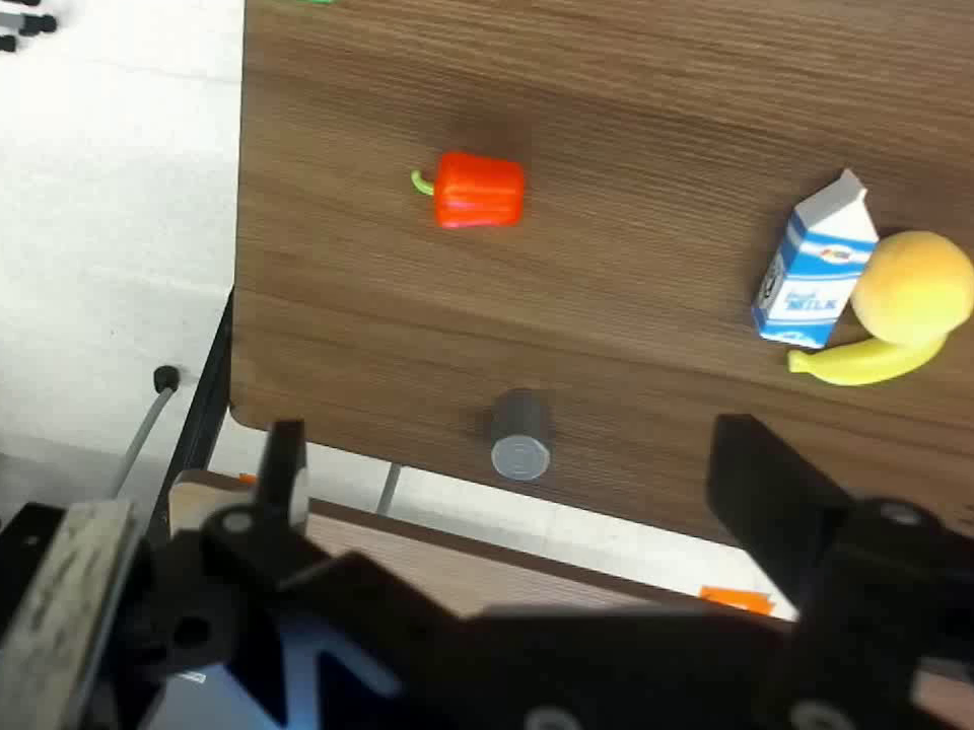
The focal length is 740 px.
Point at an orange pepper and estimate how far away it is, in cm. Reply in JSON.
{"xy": [481, 190], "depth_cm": 47.1}
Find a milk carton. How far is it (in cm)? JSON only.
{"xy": [815, 268], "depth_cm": 43.6}
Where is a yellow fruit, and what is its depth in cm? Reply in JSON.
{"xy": [917, 287], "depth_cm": 42.1}
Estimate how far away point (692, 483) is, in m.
0.627
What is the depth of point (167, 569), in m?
0.111
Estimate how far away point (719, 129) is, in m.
0.471
